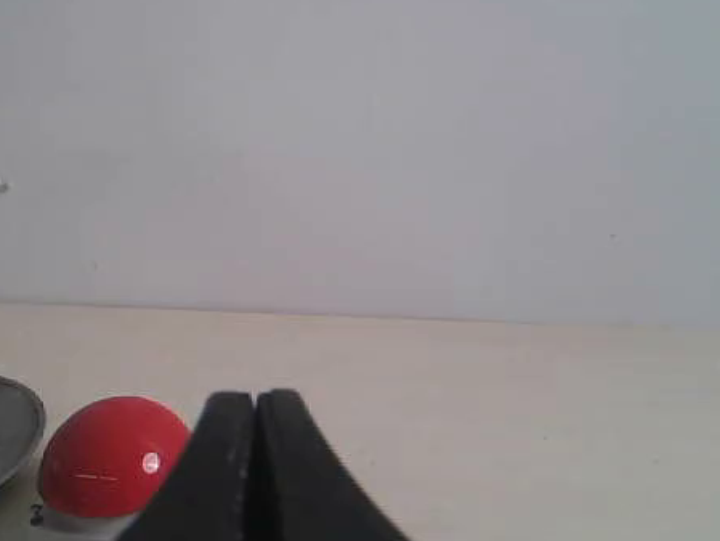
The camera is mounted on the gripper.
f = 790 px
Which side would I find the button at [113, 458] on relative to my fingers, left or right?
left
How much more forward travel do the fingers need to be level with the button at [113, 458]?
269 millimetres
